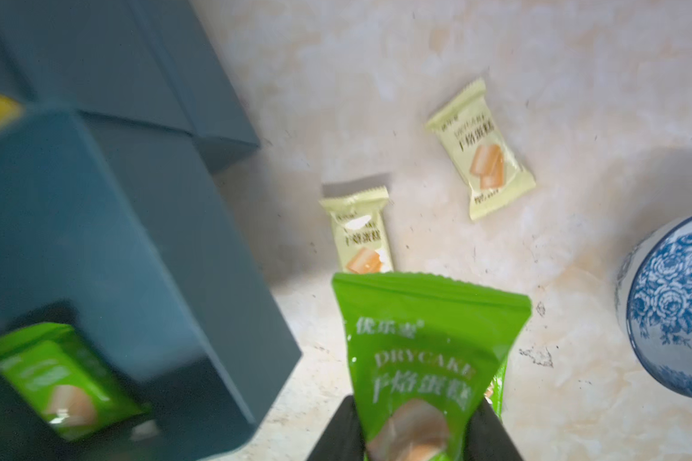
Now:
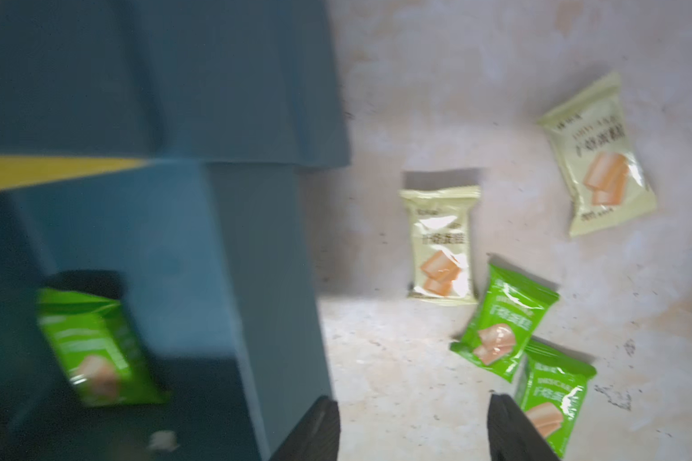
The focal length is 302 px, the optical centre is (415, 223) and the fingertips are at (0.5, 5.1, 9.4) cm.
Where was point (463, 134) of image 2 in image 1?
[369, 146]
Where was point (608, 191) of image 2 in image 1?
[492, 176]
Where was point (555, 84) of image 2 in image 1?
[438, 95]
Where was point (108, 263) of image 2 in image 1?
[53, 294]
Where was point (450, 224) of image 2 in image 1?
[366, 224]
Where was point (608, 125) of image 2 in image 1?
[481, 122]
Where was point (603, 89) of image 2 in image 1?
[473, 94]
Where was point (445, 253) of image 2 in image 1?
[367, 250]
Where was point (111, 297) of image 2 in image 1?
[61, 322]
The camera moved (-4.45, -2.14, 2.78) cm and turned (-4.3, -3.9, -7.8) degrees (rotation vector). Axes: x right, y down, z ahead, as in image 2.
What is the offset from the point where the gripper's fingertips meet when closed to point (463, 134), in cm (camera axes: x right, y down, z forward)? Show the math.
Same point in image 1: (369, 146)
Lens distortion: small
Corrected for the turn = (369, 146) rotated by (4.3, 3.9, 7.8) degrees = (402, 118)
Parallax in x = 402 - 463 = -61 px
Pixels from centre = 402 - 415 = -13 px
Depth = (focal length * move right - pixels from centre * move ahead) / parallax = (302 * (-4.45) - (-13) * 2.78) / (-61) = (-1343.9 - (-36.14)) / (-61) = -1307.76 / (-61) = 21.4 cm
Right of the camera ≈ 3.4 cm
Down from the camera ≈ -5.8 cm
Offset = (right, down, depth) - fingertips = (3.4, -5.8, 21.4) - (0.5, 5.1, 9.4) = (2.9, -10.9, 12.0) cm
Between the fingers? no
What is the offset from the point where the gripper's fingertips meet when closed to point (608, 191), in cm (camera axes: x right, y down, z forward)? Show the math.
Same point in image 1: (492, 176)
Lens distortion: small
Corrected for the turn = (492, 176) rotated by (4.3, 3.9, 7.8) degrees = (523, 164)
Parallax in x = 523 - 608 = -85 px
Pixels from centre = 523 - 415 = 108 px
Depth = (focal length * move right - pixels from centre * move ahead) / parallax = (302 * (-4.45) - 108 * 2.78) / (-85) = (-1343.9 - 300.24) / (-85) = -1644.14 / (-85) = 19.3 cm
Right of the camera ≈ 12.4 cm
Down from the camera ≈ -1.9 cm
Offset = (right, down, depth) - fingertips = (12.4, -1.9, 19.3) - (0.5, 5.1, 9.4) = (11.9, -7.0, 9.9) cm
Between the fingers? no
